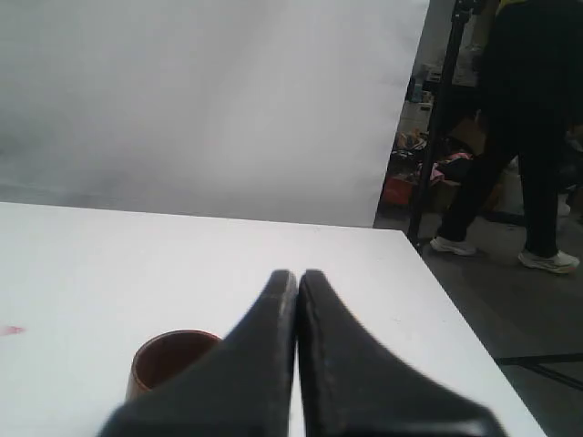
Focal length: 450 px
nearest pick (the spot at column 486, row 339, the spot at column 505, row 279) = the spot at column 486, row 339
depth at the spot at column 387, row 318 = 508 millimetres
camera-to-spot at column 27, row 381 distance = 358 millimetres
the spot at column 387, row 318 to the spot at column 505, row 279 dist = 1714 millimetres
the spot at column 172, row 104 distance to camera = 752 millimetres
